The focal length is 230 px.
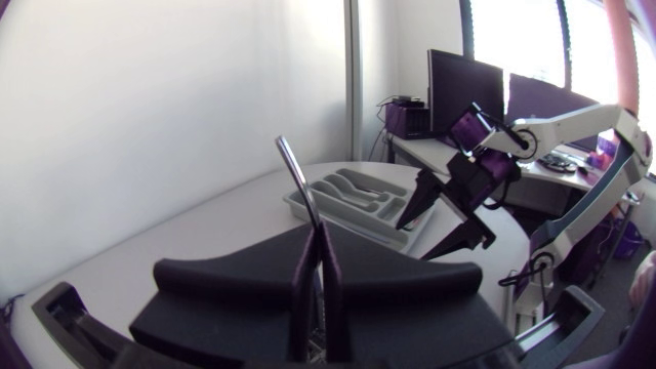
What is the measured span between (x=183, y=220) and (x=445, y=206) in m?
0.815

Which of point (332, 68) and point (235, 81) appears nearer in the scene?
point (235, 81)

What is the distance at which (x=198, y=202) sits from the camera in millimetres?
726

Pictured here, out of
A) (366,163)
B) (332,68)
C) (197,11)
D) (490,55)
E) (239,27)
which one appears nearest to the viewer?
(197,11)

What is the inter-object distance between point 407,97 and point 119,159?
1458 millimetres

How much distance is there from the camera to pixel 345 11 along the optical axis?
81.8 centimetres

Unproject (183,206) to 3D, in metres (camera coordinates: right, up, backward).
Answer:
(-0.451, -0.132, -0.681)

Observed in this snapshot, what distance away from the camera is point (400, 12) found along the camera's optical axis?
177.6cm

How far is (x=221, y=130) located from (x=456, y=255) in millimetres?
799

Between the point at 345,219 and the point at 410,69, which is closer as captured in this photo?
the point at 345,219

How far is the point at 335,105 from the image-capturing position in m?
1.267

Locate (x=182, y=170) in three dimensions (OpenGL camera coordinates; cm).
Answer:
(-43.6, -1.1, -66.0)

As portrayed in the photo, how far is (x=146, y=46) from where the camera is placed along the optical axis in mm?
461

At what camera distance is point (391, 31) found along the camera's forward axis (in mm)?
1757

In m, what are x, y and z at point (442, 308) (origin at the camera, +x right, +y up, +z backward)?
(0.026, -0.029, -0.037)

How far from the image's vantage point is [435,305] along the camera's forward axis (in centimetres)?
3.8

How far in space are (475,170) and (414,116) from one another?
1.165 m

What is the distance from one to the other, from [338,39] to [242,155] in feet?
2.764

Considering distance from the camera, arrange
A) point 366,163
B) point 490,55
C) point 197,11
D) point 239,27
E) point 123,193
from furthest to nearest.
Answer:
1. point 490,55
2. point 366,163
3. point 239,27
4. point 197,11
5. point 123,193

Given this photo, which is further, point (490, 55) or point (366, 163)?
point (490, 55)

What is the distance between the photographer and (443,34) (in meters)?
1.644

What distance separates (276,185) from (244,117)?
277 millimetres

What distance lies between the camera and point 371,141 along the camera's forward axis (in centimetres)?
167.1
